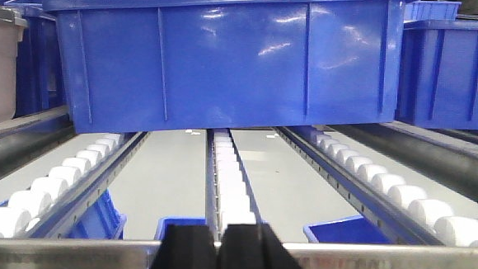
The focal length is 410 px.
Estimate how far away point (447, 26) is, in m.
0.571
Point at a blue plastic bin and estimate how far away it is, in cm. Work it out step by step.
Location: (260, 58)
Edges: (63, 65), (399, 56)
Apparent size = √((399 - 63)² + (65 - 56)²) = 336 px
True size ≈ 42.9 cm
Depth = focal length · true size / apparent size = 410 · 42.9 / 336 = 52.3 cm
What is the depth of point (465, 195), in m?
0.434
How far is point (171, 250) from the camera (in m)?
0.098
